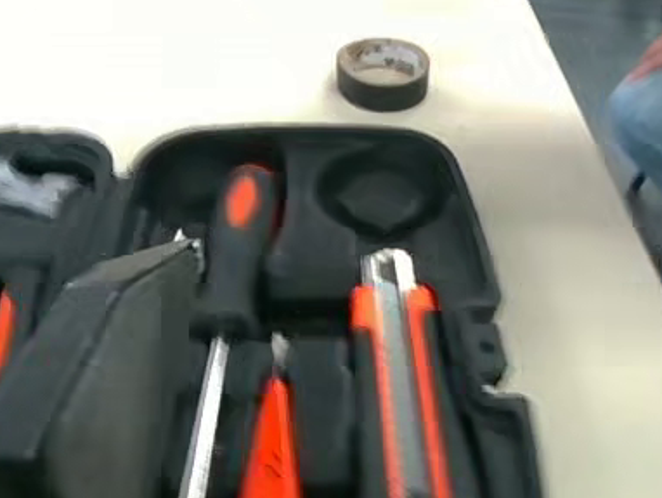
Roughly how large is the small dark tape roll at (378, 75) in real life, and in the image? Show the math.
Physical span: about 5.0 cm
Edges: (337, 75), (427, 75)
Apparent span = 427 - 337 = 90 px
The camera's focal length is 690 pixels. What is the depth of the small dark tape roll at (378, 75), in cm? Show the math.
Distance from the camera = focal length * physical span / apparent span = 690 * 5.0 / 90 = 38.3 cm
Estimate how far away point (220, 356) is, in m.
0.229
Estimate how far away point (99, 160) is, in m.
0.298
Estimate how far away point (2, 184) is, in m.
0.293
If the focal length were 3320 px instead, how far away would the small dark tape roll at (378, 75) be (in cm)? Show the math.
Distance from the camera = focal length * physical span / apparent span = 3320 * 5.0 / 90 = 184.4 cm
